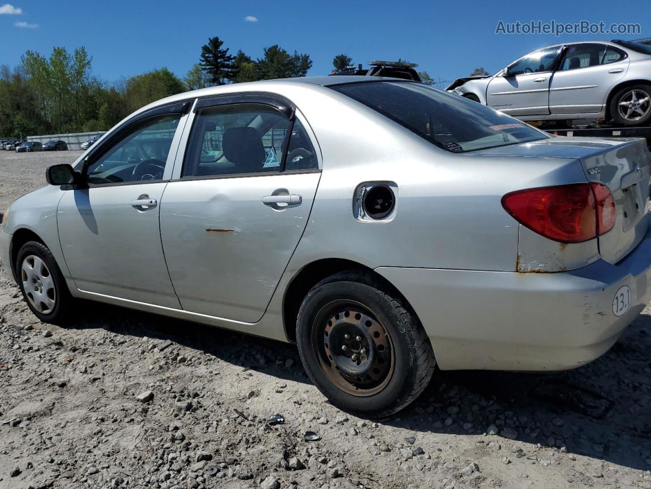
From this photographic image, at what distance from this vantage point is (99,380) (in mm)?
3764

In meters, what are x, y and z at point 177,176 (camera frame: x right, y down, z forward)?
(-0.90, -0.41, 3.68)

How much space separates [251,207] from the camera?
322 centimetres

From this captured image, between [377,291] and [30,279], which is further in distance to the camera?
[30,279]

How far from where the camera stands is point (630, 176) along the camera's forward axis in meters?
2.87

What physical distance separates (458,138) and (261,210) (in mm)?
1067

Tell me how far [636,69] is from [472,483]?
8.02 m

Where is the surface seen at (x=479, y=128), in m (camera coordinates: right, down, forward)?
(0.81, -0.61, 3.24)

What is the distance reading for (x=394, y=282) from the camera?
2.76 meters

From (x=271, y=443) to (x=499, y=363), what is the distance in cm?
114

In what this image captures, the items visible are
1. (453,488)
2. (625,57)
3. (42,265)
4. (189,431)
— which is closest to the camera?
(453,488)

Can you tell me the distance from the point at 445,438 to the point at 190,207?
187 centimetres

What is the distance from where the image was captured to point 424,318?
107 inches

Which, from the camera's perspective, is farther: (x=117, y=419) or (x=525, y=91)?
(x=525, y=91)

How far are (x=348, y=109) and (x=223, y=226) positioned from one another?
932 mm

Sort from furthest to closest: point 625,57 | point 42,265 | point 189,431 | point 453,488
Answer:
point 625,57 > point 42,265 > point 189,431 > point 453,488

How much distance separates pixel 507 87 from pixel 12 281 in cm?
829

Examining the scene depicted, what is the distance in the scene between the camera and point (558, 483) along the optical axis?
2.52m

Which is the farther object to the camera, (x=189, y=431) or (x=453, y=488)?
(x=189, y=431)

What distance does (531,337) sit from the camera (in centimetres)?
252

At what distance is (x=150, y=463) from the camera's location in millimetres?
2801

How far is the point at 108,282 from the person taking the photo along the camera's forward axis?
4.16 meters

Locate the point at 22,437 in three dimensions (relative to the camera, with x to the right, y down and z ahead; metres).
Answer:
(-1.56, 1.00, 3.09)
